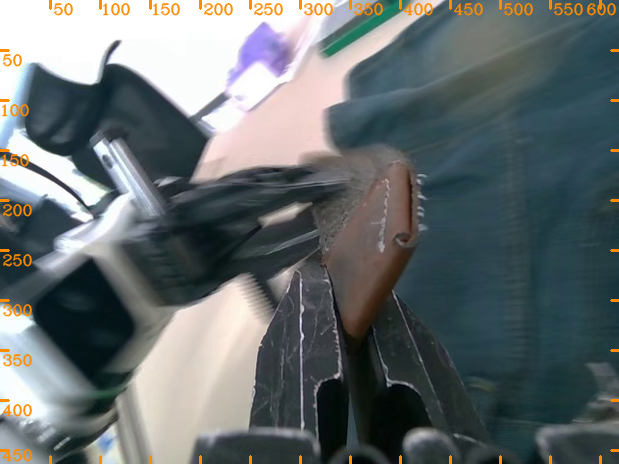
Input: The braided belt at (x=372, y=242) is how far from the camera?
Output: around 66 millimetres
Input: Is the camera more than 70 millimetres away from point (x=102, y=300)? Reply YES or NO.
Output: YES
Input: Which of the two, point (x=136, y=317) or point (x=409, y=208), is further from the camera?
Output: point (x=136, y=317)
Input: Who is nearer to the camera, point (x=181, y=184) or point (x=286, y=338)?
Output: point (x=286, y=338)
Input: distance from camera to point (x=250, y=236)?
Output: around 155 millimetres
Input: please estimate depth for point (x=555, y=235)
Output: around 198 millimetres
